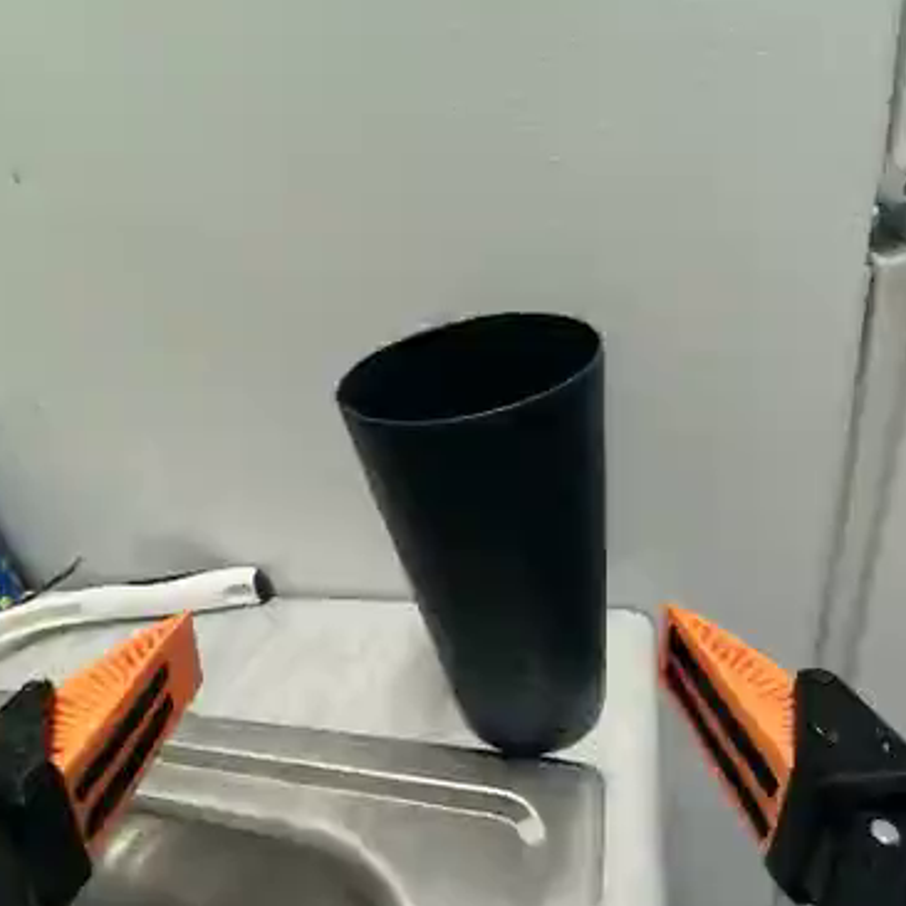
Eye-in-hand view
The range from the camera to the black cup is 158 millimetres.
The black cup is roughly 71 millimetres across.
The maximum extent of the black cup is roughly 170 millimetres.
